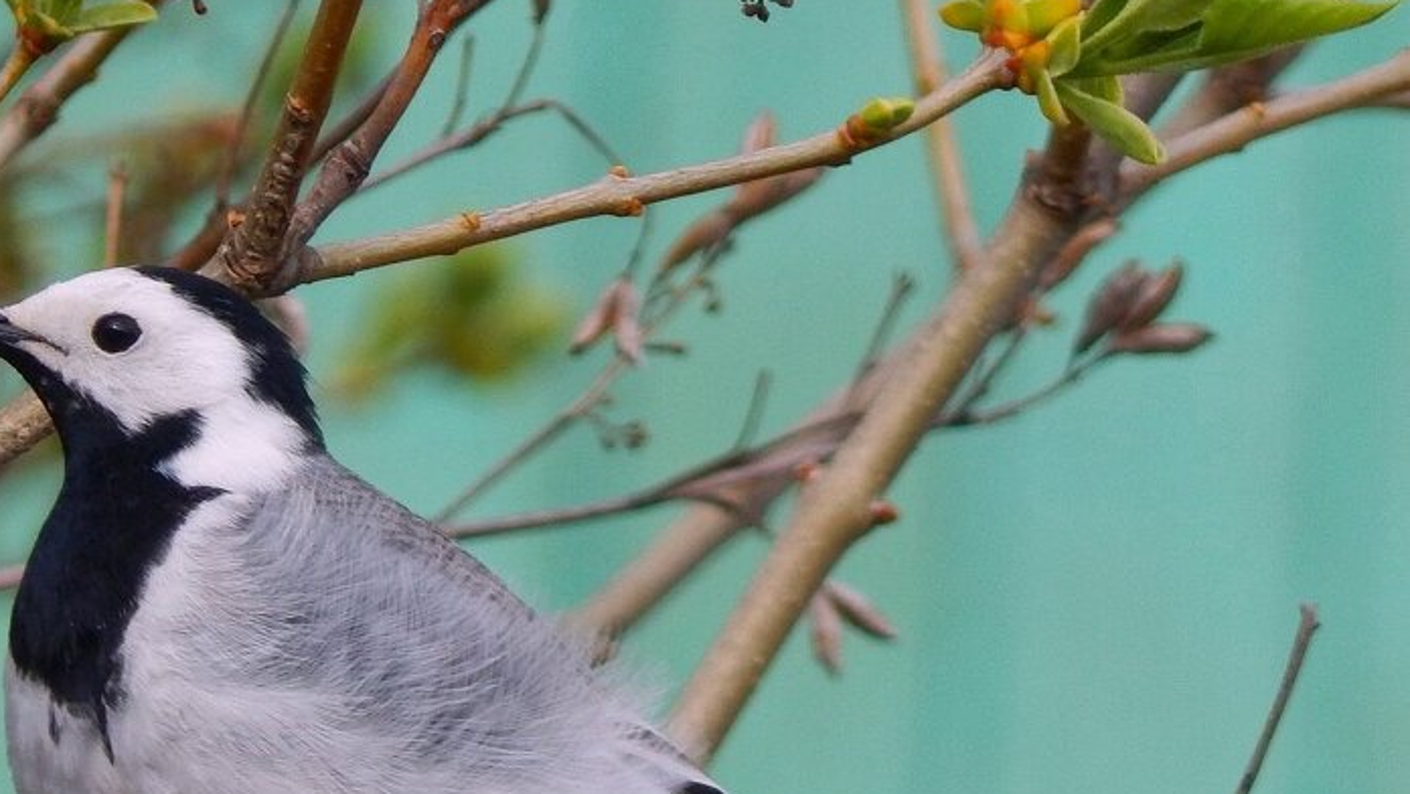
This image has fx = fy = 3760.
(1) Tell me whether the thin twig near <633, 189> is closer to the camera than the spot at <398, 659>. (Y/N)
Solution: Y
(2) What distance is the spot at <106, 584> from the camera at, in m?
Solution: 0.458 m
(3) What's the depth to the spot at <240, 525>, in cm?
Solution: 46.5 cm
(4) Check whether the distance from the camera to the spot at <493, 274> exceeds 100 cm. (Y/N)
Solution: N
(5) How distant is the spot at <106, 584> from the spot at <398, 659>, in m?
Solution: 0.037 m
